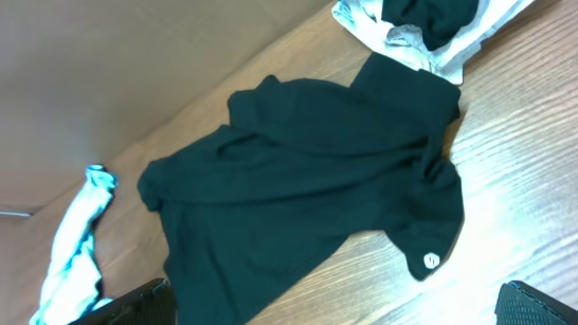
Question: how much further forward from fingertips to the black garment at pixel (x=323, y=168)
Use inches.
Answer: About 16.4 inches

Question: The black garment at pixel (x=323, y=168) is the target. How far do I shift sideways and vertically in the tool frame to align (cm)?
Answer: 2.2 centimetres left, 14.6 centimetres down

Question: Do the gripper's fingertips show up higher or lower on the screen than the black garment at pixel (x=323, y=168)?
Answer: Lower

